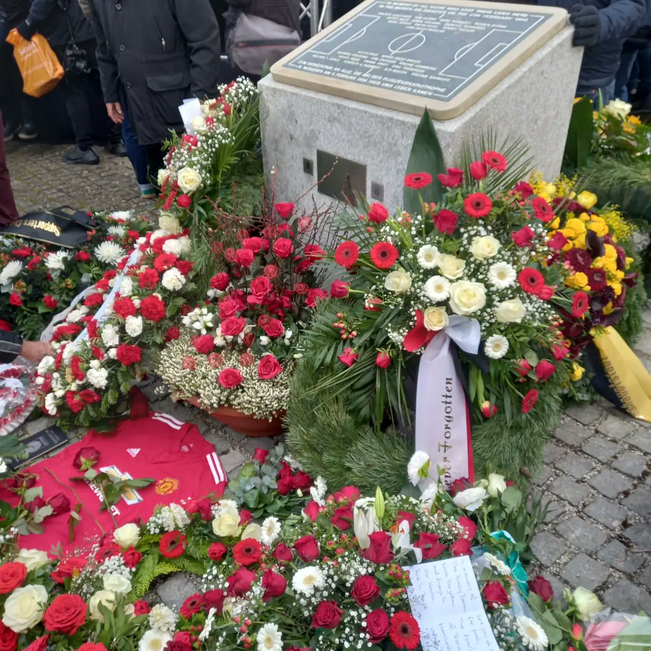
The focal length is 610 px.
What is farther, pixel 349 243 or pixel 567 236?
pixel 567 236

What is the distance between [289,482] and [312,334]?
24.7 inches

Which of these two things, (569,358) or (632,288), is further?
(632,288)

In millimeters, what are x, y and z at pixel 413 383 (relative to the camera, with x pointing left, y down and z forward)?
(-346, 228, 2400)

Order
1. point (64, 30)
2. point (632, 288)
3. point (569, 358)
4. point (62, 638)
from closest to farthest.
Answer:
1. point (62, 638)
2. point (569, 358)
3. point (632, 288)
4. point (64, 30)

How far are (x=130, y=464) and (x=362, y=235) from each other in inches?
59.1

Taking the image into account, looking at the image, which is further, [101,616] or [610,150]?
[610,150]

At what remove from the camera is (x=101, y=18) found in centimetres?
415

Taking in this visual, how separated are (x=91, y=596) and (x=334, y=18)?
20.8 ft

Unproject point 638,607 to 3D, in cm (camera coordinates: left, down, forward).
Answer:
(-109, 98, 214)

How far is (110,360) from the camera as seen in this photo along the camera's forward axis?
295cm

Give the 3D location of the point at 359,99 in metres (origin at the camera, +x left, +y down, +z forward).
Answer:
(-0.16, -1.05, 2.83)

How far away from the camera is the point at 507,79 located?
2.69 m

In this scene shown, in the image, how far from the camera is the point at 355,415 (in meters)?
2.51

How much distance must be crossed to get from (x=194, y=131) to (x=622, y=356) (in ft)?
8.05

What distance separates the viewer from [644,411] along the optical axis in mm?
2959

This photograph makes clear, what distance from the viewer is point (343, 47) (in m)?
3.21

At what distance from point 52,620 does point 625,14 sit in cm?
384

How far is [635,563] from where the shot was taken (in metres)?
2.29

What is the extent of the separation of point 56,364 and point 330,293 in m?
1.45

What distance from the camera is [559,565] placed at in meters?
2.29

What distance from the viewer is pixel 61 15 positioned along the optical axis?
6.05 metres

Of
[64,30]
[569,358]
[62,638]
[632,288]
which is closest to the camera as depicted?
[62,638]
